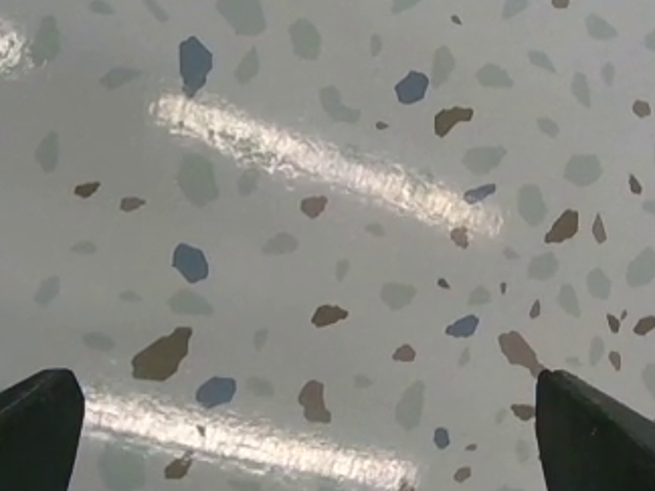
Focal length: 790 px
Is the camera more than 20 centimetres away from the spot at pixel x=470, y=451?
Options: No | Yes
Yes

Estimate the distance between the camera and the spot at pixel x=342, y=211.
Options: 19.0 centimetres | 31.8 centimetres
31.8 centimetres

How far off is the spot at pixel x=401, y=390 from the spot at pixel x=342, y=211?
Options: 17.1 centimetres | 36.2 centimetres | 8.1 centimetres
8.1 centimetres

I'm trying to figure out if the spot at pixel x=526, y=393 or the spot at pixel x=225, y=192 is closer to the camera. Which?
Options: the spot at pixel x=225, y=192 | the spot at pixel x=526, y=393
the spot at pixel x=225, y=192

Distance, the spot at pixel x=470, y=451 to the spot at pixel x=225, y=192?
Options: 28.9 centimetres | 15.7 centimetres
15.7 centimetres

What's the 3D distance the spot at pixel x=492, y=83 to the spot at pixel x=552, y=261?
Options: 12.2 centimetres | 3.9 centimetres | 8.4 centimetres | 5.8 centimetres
8.4 centimetres

